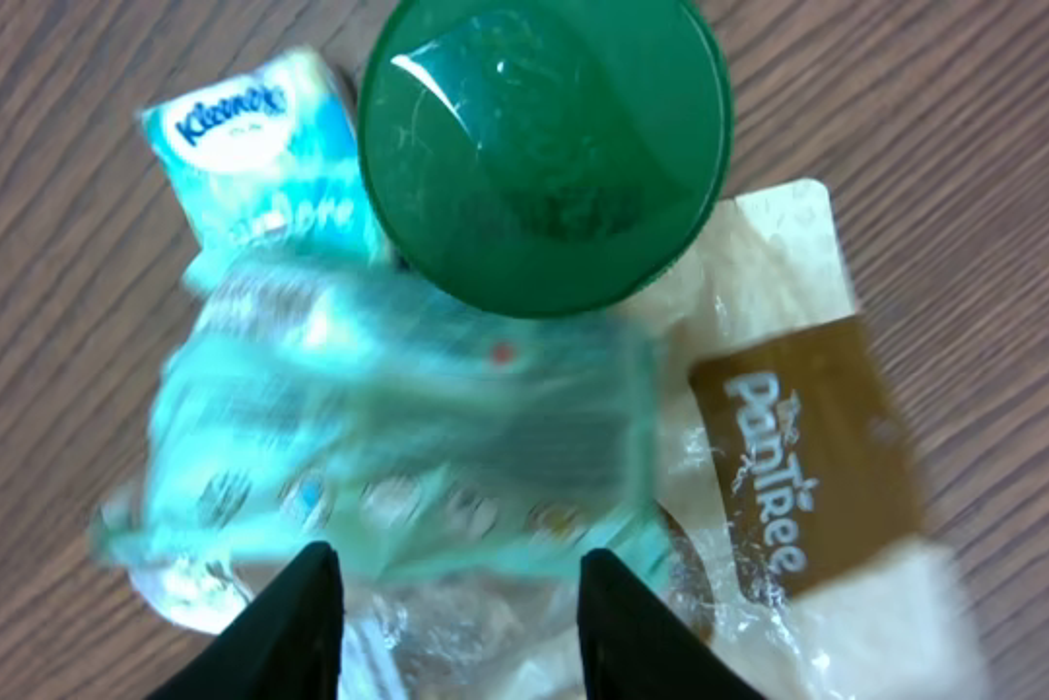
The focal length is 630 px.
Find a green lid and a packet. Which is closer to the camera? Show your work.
Green lid: at (548, 104), depth: about 10.9 cm
Packet: at (251, 139), depth: about 16.3 cm
Depths: 10.9 < 16.3
Closer to the camera: green lid
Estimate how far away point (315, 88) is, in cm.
16.4
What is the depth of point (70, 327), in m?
0.206
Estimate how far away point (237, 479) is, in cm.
13.5
